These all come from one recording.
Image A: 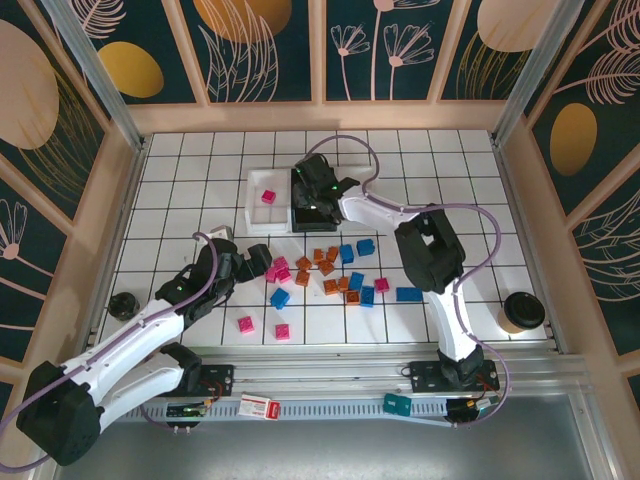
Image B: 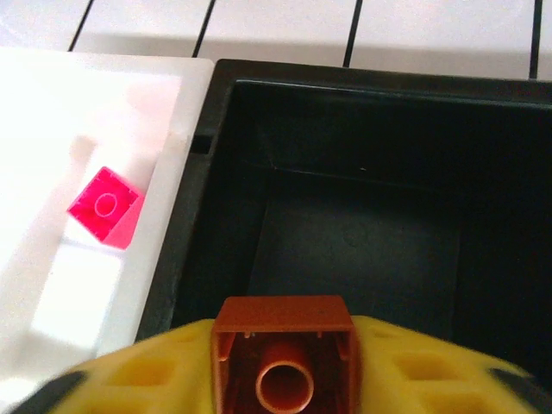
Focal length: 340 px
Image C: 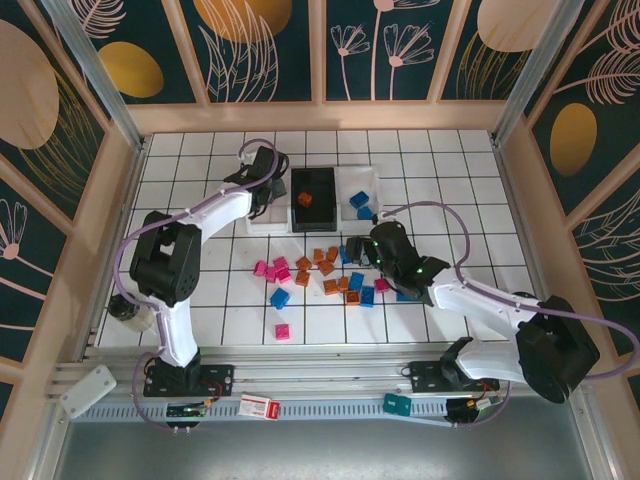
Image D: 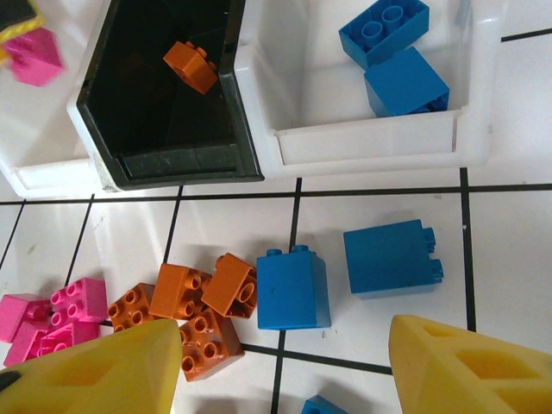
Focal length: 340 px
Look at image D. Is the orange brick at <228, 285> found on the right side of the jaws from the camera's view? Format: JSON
{"value": false}
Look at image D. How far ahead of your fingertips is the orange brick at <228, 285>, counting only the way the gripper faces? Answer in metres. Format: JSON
{"value_m": 0.085}
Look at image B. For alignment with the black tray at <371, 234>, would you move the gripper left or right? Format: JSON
{"value": "right"}
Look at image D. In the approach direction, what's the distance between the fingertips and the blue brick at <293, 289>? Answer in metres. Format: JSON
{"value_m": 0.072}
